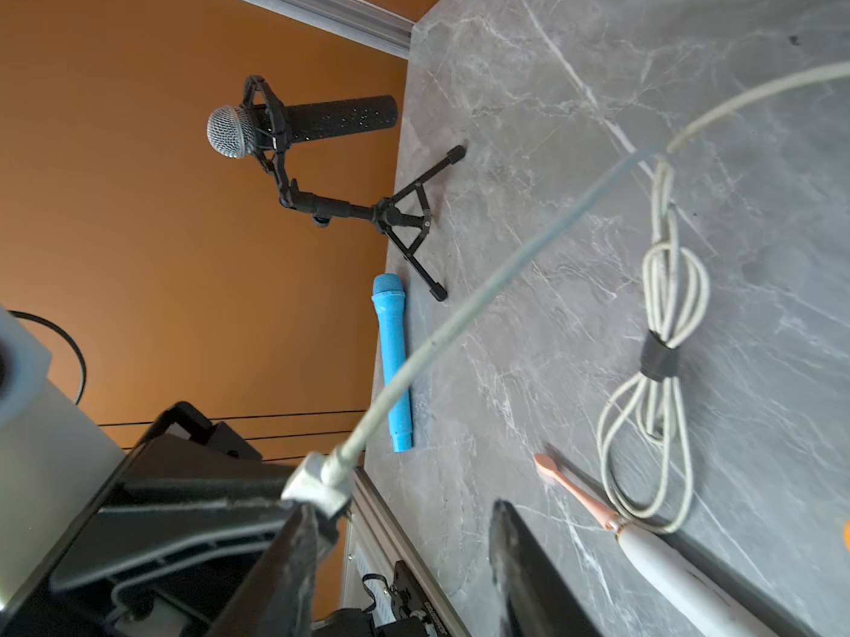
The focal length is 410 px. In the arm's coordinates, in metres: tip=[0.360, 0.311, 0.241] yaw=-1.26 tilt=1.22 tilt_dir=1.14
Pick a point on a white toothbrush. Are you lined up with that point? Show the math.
White toothbrush: at (733, 628)
Going straight down, the gripper lands at: (842, 459)
Gap right in the image ≈ -0.049 m
Gap up in the image ≈ -0.082 m
Image right, in the arm's axes = (cos(yaw), sin(yaw)) = (cos(-1.26), sin(-1.26)) = (0.306, -0.952)
Image up, in the arm's axes = (-sin(yaw), cos(yaw)) = (0.952, 0.306)
Move = gap right × image right + gap up × image up = -0.049 × (0.306, -0.952) + (-0.082) × (0.952, 0.306) = (-0.093, 0.022) m
Target = tip + move = (0.360, 0.311) + (-0.093, 0.022) = (0.267, 0.333) m
Length of the move = √((-0.093)² + 0.022²) = 0.096 m
Lined up (within 0.02 m)? 0.096 ≥ 0.02, so no
